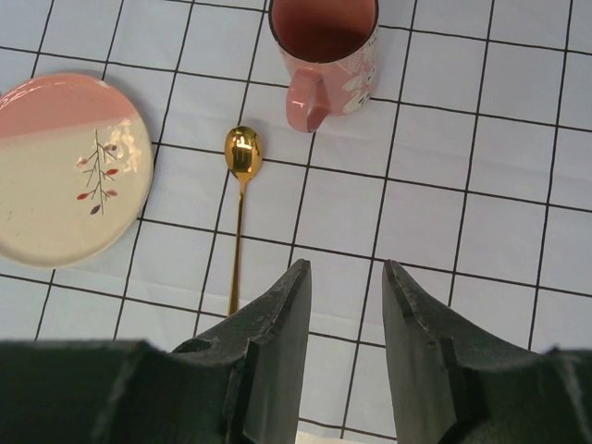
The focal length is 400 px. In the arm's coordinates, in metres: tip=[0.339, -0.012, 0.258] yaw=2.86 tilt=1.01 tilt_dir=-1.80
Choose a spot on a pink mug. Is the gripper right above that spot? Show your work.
Pink mug: pixel (324, 30)
Where the gripper would land: (366, 267)
Gap right in the picture ≈ -0.038 m
Gap up in the picture ≈ 0.221 m
Picture right, in the arm's axes = (cos(yaw), sin(yaw)) = (cos(2.86), sin(2.86)) = (-0.961, 0.278)
Picture up, in the arm's axes = (-sin(yaw), cos(yaw)) = (-0.278, -0.961)
Move = gap right * picture right + gap up * picture up = -0.038 * (-0.961, 0.278) + 0.221 * (-0.278, -0.961) = (-0.025, -0.223) m
New position = tip + move = (0.339, -0.012) + (-0.025, -0.223) = (0.314, -0.235) m
Length of the move = sqrt((-0.025)^2 + (-0.223)^2) = 0.224 m
Lined up (within 0.02 m)? 0.224 >= 0.02, so no
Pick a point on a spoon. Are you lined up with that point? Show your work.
Spoon: pixel (242, 141)
Where the gripper would land: (366, 267)
Gap right in the picture ≈ -0.121 m
Gap up in the picture ≈ 0.123 m
Picture right, in the arm's axes = (cos(yaw), sin(yaw)) = (cos(2.86), sin(2.86)) = (-0.961, 0.278)
Picture up, in the arm's axes = (-sin(yaw), cos(yaw)) = (-0.278, -0.961)
Move = gap right * picture right + gap up * picture up = -0.121 * (-0.961, 0.278) + 0.123 * (-0.278, -0.961) = (0.082, -0.152) m
New position = tip + move = (0.339, -0.012) + (0.082, -0.152) = (0.421, -0.164) m
Length of the move = sqrt(0.082^2 + (-0.152)^2) = 0.173 m
Lined up (within 0.02 m)? 0.173 >= 0.02, so no
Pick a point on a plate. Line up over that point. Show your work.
Plate: pixel (55, 161)
Where the gripper would land: (366, 267)
Gap right in the picture ≈ -0.332 m
Gap up in the picture ≈ 0.110 m
Picture right, in the arm's axes = (cos(yaw), sin(yaw)) = (cos(2.86), sin(2.86)) = (-0.961, 0.278)
Picture up, in the arm's axes = (-sin(yaw), cos(yaw)) = (-0.278, -0.961)
Move = gap right * picture right + gap up * picture up = -0.332 * (-0.961, 0.278) + 0.110 * (-0.278, -0.961) = (0.288, -0.198) m
New position = tip + move = (0.339, -0.012) + (0.288, -0.198) = (0.627, -0.210) m
Length of the move = sqrt(0.288^2 + (-0.198)^2) = 0.349 m
Already lined up (within 0.02 m)? 0.349 >= 0.02, so no
